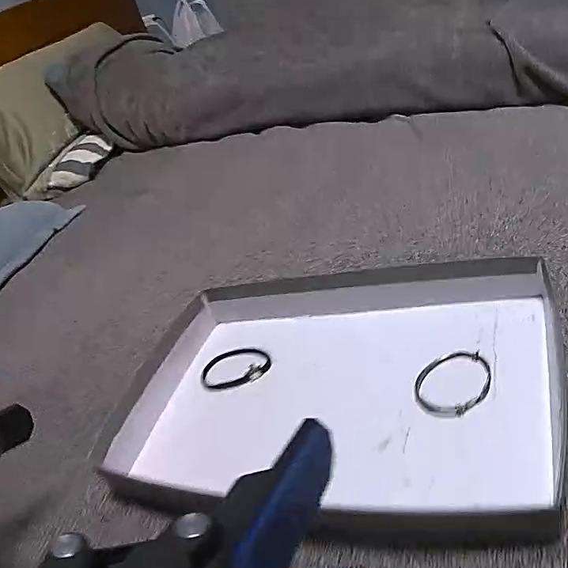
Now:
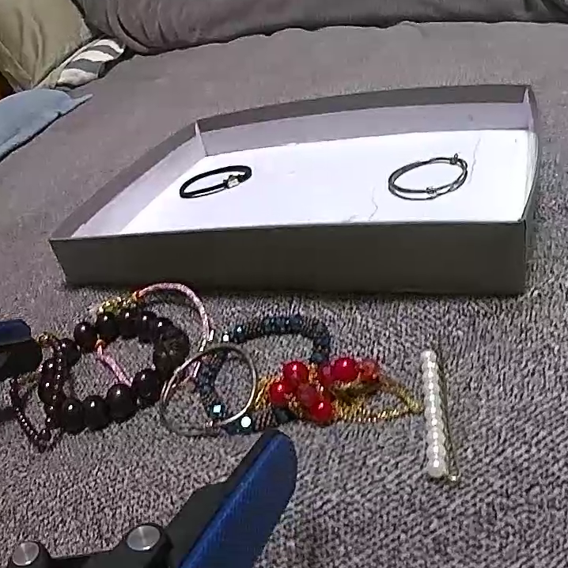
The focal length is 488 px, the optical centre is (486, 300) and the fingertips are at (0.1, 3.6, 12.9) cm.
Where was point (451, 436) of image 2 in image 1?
out of view
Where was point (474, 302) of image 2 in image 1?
[518, 550]
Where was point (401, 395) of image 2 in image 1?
out of view
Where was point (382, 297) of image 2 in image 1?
[434, 549]
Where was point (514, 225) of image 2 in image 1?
[550, 510]
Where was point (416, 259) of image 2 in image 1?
[463, 529]
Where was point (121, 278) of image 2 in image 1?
[175, 507]
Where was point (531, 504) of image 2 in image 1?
out of view
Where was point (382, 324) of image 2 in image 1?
out of view
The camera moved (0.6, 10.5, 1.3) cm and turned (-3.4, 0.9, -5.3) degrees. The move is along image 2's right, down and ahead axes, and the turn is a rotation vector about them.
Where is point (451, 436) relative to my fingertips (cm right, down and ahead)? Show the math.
Match in image 1: out of view, so can't triangulate
Estimated depth ~ 15.2 cm
Right of the camera ~ -1.1 cm
Down from the camera ~ 4.4 cm
Offset = (right, down, depth) - fingertips = (-1.1, 4.4, 15.2) - (0.1, 3.6, 12.9) = (-1.2, 0.8, 2.3) cm
Would closing now pinch that exact spot? no
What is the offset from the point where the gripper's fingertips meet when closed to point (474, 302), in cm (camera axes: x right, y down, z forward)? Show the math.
Match in image 1: (518, 550)
Lens distortion: too large to triangulate
Estimated depth ~ 20.0 cm
Right of the camera = (x - centre x) * depth / focal length = (474 - 486) * 20.0 / 488 = -0.5 cm
Down from the camera = (y - centre y) * depth / focal length = (302 - 300) * 20.0 / 488 = 0.1 cm
Offset = (right, down, depth) - fingertips = (-0.5, 0.1, 20.0) - (0.1, 3.6, 12.9) = (-0.6, -3.5, 7.1) cm
Would closing now pinch that exact spot? no
